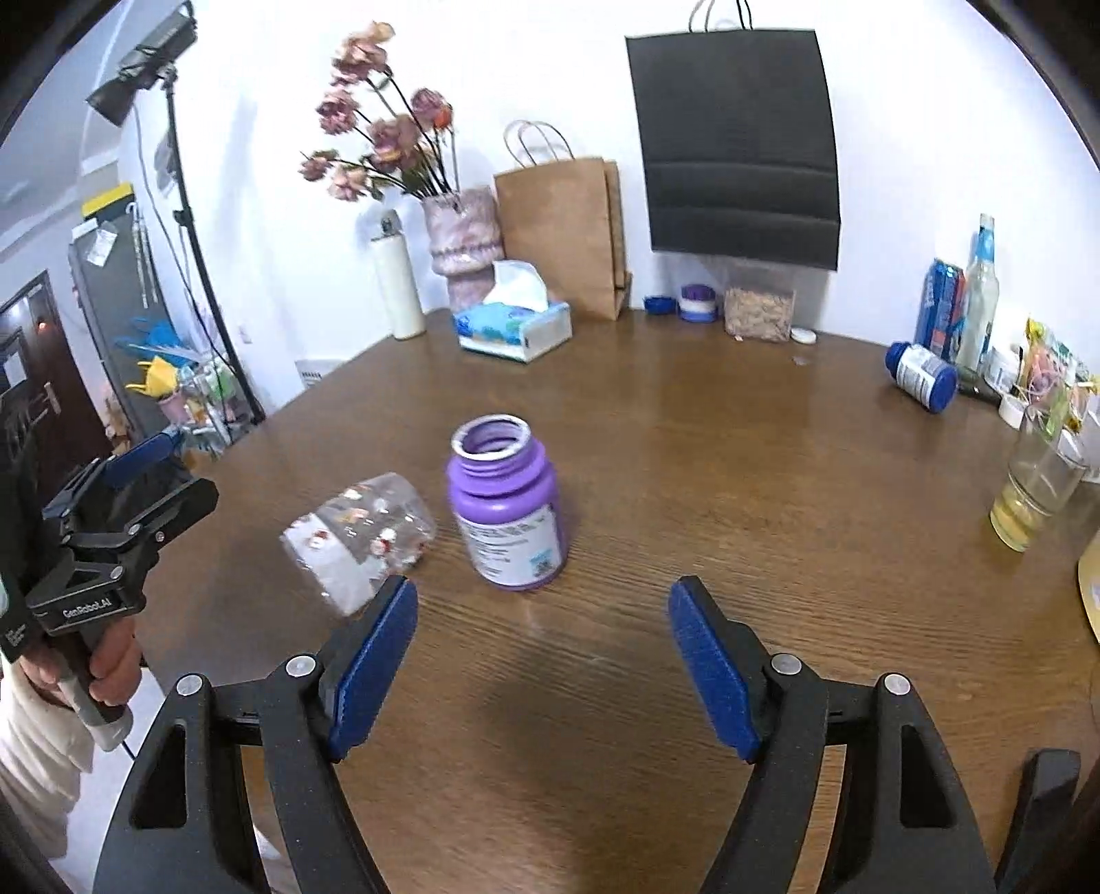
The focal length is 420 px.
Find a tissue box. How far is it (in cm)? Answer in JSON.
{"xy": [517, 333], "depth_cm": 51.1}
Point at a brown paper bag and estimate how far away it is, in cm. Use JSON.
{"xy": [559, 209], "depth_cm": 57.1}
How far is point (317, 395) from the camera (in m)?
0.572
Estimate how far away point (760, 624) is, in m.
0.214
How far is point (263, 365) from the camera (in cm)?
142.1
